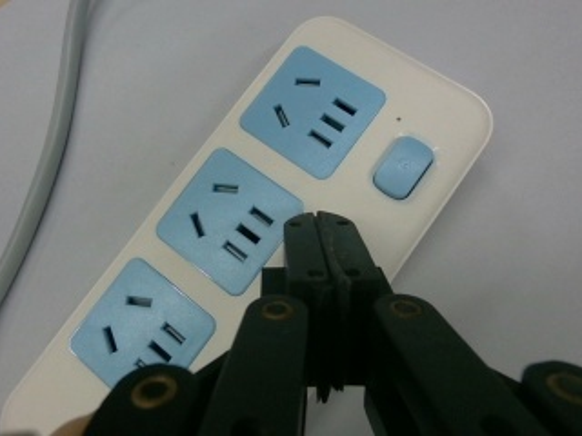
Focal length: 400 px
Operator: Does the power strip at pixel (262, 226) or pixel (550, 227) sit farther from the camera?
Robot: Pixel (550, 227)
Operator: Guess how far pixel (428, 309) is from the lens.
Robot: About 0.070m
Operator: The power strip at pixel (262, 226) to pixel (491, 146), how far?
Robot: About 0.092m
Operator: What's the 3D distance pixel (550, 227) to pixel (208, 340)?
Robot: About 0.121m
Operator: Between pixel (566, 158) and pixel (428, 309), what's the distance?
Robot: About 0.110m
